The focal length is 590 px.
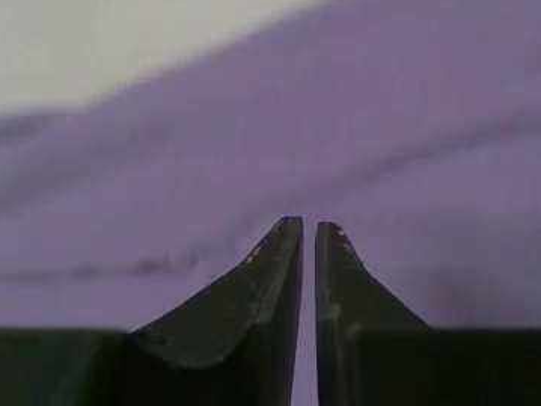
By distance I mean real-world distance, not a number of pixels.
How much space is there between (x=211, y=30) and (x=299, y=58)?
0.179 feet

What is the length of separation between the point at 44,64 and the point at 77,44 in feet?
0.11

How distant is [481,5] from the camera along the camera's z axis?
0.20 metres

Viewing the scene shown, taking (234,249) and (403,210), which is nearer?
(403,210)

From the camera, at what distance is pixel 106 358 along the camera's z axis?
1.59 inches

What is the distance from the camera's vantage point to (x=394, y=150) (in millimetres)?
226

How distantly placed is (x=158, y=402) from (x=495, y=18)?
19.5 cm

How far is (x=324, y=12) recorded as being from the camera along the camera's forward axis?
0.25 meters

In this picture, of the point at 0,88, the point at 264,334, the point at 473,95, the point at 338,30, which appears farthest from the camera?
the point at 0,88

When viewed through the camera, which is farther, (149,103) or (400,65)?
(149,103)

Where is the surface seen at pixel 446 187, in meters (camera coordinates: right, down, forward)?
(0.065, -0.006, 0.214)

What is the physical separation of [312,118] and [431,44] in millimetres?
59

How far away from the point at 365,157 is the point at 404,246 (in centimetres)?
3.9

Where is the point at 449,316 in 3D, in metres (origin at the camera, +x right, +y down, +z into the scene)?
(0.066, 0.041, 0.213)

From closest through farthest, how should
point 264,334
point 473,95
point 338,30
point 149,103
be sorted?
point 264,334, point 473,95, point 338,30, point 149,103

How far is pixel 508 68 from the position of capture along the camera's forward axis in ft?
0.66

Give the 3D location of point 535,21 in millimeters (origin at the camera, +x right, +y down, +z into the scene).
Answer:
(92, -63, 194)

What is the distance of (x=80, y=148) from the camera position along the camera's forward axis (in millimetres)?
332

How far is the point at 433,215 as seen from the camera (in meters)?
0.22

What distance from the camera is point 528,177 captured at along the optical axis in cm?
19.6

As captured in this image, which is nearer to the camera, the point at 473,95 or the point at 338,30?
the point at 473,95

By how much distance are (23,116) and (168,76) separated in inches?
4.82

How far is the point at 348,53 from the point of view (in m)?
0.24
